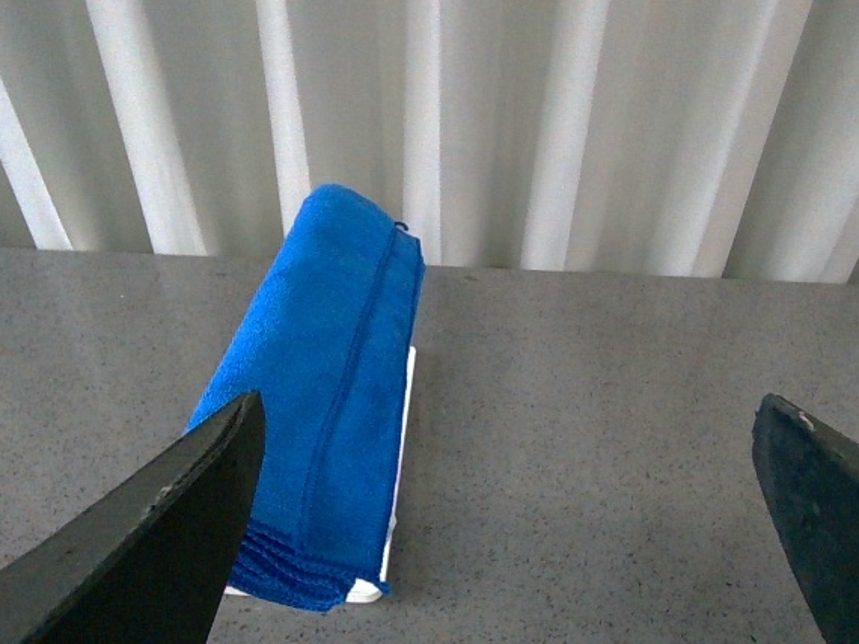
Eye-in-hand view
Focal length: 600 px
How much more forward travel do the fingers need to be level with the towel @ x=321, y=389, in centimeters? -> Approx. 17.3 cm
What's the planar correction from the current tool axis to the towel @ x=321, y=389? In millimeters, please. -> Left by 76 mm and down by 136 mm
